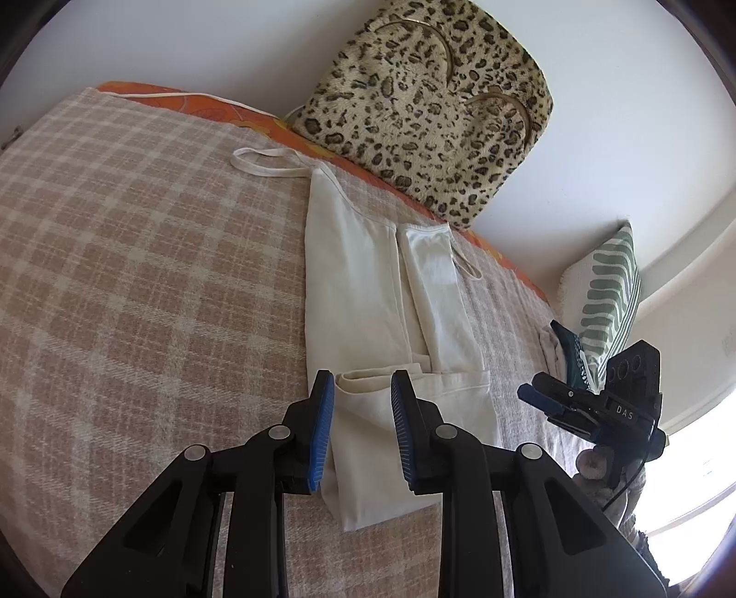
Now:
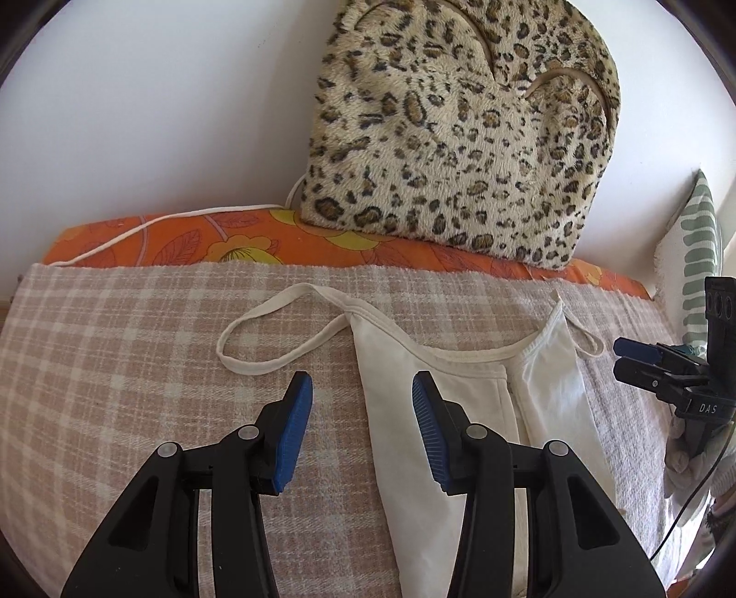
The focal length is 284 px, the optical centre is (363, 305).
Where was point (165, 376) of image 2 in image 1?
[191, 158]
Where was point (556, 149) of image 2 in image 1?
[476, 141]
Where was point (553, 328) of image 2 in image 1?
[437, 232]
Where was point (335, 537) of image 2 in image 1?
[269, 259]
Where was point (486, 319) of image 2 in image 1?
[391, 214]
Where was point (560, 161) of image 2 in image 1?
[477, 150]
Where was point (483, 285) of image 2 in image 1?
[395, 201]
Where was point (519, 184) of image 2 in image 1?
[440, 155]
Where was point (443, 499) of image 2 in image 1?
[344, 260]
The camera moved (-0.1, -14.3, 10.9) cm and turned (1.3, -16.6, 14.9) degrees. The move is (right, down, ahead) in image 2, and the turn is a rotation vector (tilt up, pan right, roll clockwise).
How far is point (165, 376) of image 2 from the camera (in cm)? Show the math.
Match in image 1: (191, 158)
Lens distortion: too large to triangulate
Depth by eye ≈ 14.6 cm
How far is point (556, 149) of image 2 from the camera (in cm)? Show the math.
Match in image 1: (476, 141)
Lens distortion: too large to triangulate
Depth by eye ≈ 22.7 cm
